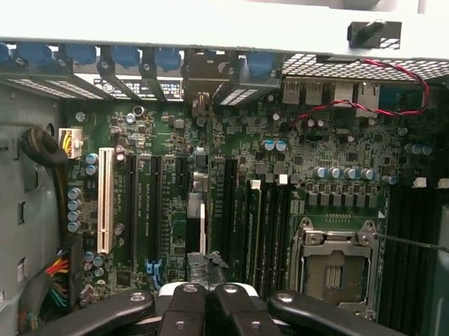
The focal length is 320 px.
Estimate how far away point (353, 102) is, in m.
0.24
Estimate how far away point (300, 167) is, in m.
0.27
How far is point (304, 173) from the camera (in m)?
0.27
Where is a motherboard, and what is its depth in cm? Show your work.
Position in the image: (269, 184)
Opposite edges: (69, 190), (389, 201)
Apparent size = sqrt((389 - 69)^2 + (201 - 190)^2) = 320 px
Actual size: about 27.2 cm
Depth = focal length * actual size / apparent size = 320 * 27.2 / 320 = 27.2 cm
